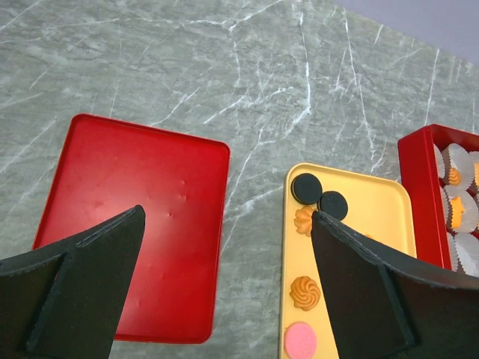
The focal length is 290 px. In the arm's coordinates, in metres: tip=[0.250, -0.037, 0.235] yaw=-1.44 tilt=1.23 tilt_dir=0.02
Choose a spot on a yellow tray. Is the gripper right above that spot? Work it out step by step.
Yellow tray: at (379, 213)
Spot straight below the gripper: (174, 253)
Error right in the picture ≈ 0.307 m
Error up in the picture ≈ 0.074 m
Picture right, in the arm's axes = (cos(yaw), sin(yaw)) = (cos(-1.44), sin(-1.44)) = (0.130, -0.991)
Picture up, in the arm's axes = (-sin(yaw), cos(yaw)) = (0.991, 0.130)
Move = error right · picture right + error up · picture up = 0.307 · (0.130, -0.991) + 0.074 · (0.991, 0.130) = (0.113, -0.295) m
New position = tip + move = (0.250, -0.037) + (0.113, -0.295) = (0.363, -0.332) m
Distance to move = √(0.113² + (-0.295)²) = 0.316 m
Lined up (within 0.02 m)? 0.316 ≥ 0.02, so no
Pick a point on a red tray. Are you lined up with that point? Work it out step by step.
Red tray: at (117, 164)
Spot straight below the gripper: (174, 253)
Error right in the picture ≈ -0.079 m
Error up in the picture ≈ 0.102 m
Picture right, in the arm's axes = (cos(yaw), sin(yaw)) = (cos(-1.44), sin(-1.44)) = (0.130, -0.991)
Picture up, in the arm's axes = (-sin(yaw), cos(yaw)) = (0.991, 0.130)
Move = error right · picture right + error up · picture up = -0.079 · (0.130, -0.991) + 0.102 · (0.991, 0.130) = (0.091, 0.092) m
New position = tip + move = (0.250, -0.037) + (0.091, 0.092) = (0.341, 0.055) m
Distance to move = √(0.091² + 0.092²) = 0.129 m
Lined up (within 0.02 m)? 0.129 ≥ 0.02, so no
